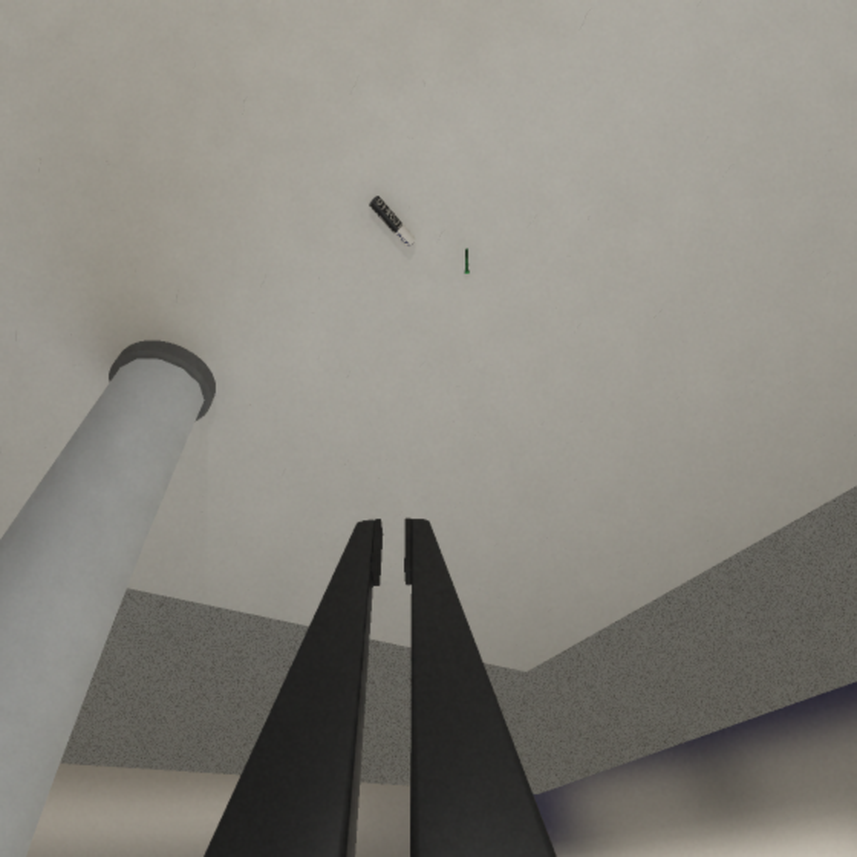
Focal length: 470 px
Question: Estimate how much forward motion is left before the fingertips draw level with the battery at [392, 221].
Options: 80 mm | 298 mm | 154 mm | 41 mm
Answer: 298 mm

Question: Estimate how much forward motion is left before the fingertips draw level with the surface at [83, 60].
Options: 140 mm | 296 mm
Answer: 296 mm

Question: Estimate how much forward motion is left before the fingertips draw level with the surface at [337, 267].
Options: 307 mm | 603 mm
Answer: 307 mm

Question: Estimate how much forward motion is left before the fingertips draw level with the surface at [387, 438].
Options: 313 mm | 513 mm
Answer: 313 mm

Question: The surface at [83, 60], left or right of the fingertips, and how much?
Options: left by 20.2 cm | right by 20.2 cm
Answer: left by 20.2 cm

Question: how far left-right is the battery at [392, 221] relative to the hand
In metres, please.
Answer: Left by 0.010 m.

